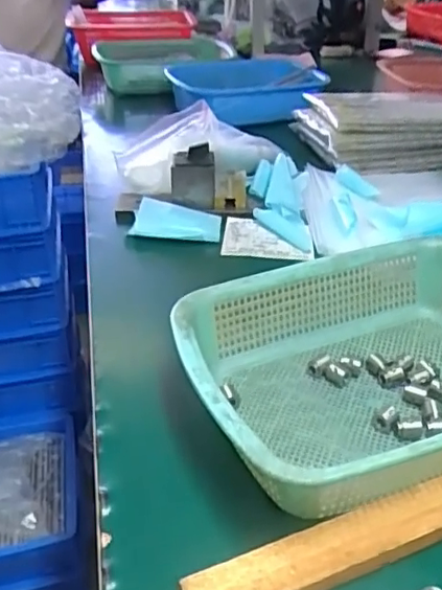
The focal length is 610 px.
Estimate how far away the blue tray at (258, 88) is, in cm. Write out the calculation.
Endpoints: (173, 94), (330, 83)
Physical size ≈ 30.7 cm
Apparent size = √((330 − 173)² + (94 − 83)²) = 157 px
Distance from the camera = focal length × physical size / apparent size = 610 × 30.7 / 157 = 119.3 cm
